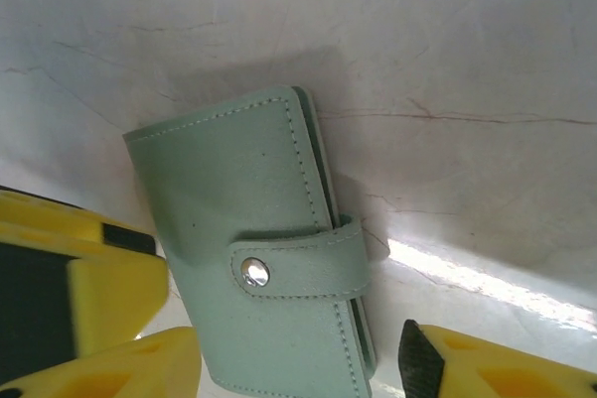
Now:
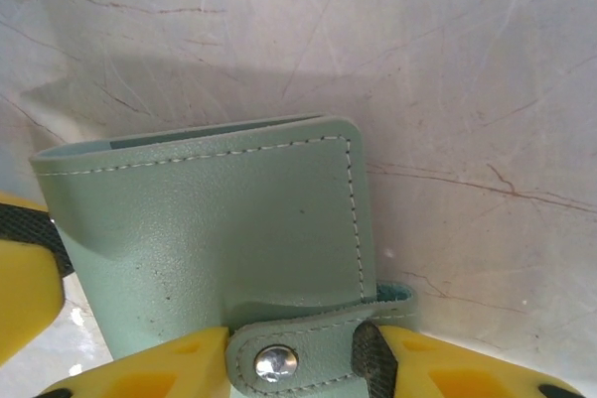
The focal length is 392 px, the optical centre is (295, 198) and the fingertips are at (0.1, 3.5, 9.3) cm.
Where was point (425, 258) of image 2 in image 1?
[380, 180]
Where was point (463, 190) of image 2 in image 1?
[395, 120]
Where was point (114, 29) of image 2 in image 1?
[160, 46]
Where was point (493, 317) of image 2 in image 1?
[437, 222]
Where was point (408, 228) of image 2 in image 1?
[364, 157]
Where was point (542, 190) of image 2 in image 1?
[448, 110]
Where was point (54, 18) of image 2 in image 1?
[122, 45]
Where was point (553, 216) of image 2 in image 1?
[460, 129]
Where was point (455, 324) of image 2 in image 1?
[411, 233]
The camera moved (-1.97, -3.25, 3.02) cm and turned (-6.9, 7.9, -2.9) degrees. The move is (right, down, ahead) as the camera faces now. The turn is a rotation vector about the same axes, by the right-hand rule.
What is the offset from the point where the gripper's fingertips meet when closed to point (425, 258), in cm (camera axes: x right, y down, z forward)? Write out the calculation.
Same point in image 1: (380, 180)
Lens distortion: small
Without the rotation = (380, 180) rotated by (6.9, -7.9, 2.9) degrees = (327, 136)
Parallax in y = 136 - 258 = -122 px
Pixels from centre = 136 - 198 = -62 px
Depth = (focal length × move down - pixels from centre × move ahead) / parallax = (392 × (-3.25) - (-62) × 3.02) / (-122) = (-1274 - (-187.24)) / (-122) = -1086.76 / (-122) = 8.9 cm
Right of the camera = (x - centre x) × depth / focal length = (425 - 295) × 8.9 / 392 = 3.0 cm
Down from the camera = (y - centre y) × depth / focal length = (258 - 198) × 8.9 / 392 = 1.4 cm
From the fingertips = (right, down, depth) - fingertips = (3.0, 1.4, 8.9) - (0.1, 3.5, 9.3) = (2.9, -2.1, -0.4) cm
Between the fingers? no
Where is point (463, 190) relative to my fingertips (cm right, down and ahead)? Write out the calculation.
Same point in image 1: (395, 120)
Lens distortion: small
Without the rotation = (395, 120) rotated by (6.9, -7.9, 2.9) degrees = (346, 76)
Parallax in x = 346 - 463 = -117 px
Pixels from centre = 346 - 295 = 51 px
Depth = (focal length × move right - pixels from centre × move ahead) / parallax = (392 × (-1.97) - 51 × 3.02) / (-117) = (-772.24 - 154.02) / (-117) = -926.26 / (-117) = 7.9 cm
Right of the camera = (x - centre x) × depth / focal length = (463 - 295) × 7.9 / 392 = 3.4 cm
Down from the camera = (y - centre y) × depth / focal length = (190 - 198) × 7.9 / 392 = -0.2 cm
From the fingertips = (right, down, depth) - fingertips = (3.4, -0.2, 7.9) - (0.1, 3.5, 9.3) = (3.3, -3.7, -1.4) cm
Between the fingers? no
